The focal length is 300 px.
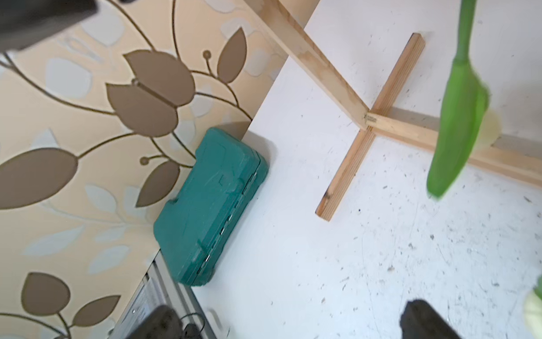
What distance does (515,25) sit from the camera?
321 millimetres

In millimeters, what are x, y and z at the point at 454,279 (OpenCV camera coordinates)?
(177, 98, 280)

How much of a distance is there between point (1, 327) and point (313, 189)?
60.2 cm

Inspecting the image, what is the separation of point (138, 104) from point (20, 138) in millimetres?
175

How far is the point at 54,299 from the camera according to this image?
0.59m

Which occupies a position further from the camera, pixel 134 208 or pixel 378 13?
pixel 134 208

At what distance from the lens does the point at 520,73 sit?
0.30 meters

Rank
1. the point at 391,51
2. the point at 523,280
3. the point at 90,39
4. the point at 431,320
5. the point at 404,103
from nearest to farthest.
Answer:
the point at 431,320 → the point at 523,280 → the point at 404,103 → the point at 391,51 → the point at 90,39

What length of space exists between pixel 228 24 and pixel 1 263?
0.56m

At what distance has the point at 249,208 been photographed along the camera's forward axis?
0.53 m

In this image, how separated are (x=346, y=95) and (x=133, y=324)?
0.61m

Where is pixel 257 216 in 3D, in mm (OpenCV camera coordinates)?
(-20, 73, 504)

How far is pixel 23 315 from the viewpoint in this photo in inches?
22.58

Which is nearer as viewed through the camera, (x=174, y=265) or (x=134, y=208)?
(x=174, y=265)

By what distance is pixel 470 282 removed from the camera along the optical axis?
27.1cm

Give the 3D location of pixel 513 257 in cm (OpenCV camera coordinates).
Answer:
(21.6, 7.3, 25.6)

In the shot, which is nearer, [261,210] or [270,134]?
[261,210]

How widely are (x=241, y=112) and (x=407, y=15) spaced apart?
374 mm

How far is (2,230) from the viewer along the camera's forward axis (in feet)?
1.66

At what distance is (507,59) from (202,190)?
18.87 inches

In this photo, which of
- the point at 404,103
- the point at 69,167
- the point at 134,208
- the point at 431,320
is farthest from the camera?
the point at 134,208

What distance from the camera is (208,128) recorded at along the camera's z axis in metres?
0.64

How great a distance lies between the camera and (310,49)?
28.5 cm
